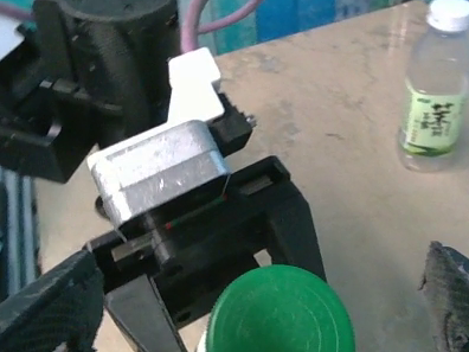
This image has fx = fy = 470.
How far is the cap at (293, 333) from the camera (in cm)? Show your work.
Physical span: about 3.9 cm
Edge pixels: (203, 333), (353, 333)
Span in pixels = 353 - 203 = 150 px
Depth = focal length * physical span / span in pixels = 470 * 3.9 / 150 = 12.2 cm
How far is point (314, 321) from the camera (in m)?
0.12
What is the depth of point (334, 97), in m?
0.66
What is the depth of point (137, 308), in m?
0.19
